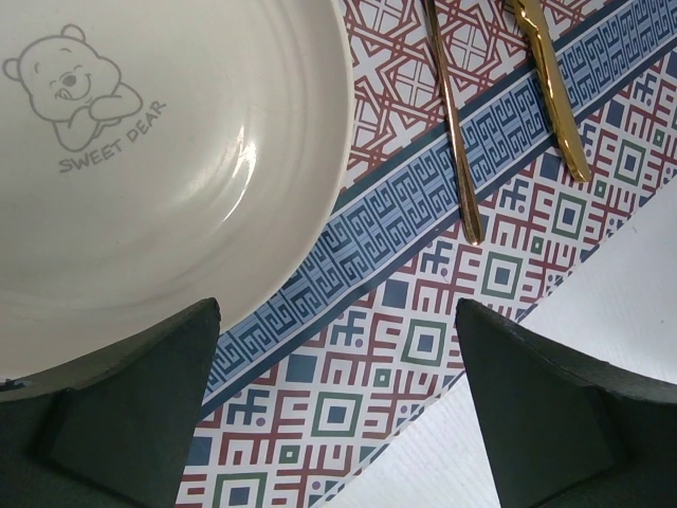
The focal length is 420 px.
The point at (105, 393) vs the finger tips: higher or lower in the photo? The point at (105, 393) is lower in the photo.
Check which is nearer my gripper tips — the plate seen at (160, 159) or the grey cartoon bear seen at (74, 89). Should be the plate.
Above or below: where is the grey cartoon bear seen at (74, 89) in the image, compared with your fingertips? The grey cartoon bear seen at (74, 89) appears above the fingertips in the image.
